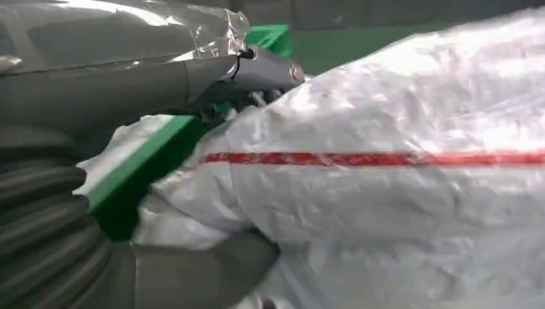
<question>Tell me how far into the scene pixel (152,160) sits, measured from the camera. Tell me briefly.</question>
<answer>16.1 centimeters, roughly.</answer>
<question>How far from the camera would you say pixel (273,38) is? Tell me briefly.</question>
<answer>27.2 centimeters from the camera.</answer>
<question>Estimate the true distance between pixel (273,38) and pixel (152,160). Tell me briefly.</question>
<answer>Somewhere around 17.7 centimeters.</answer>
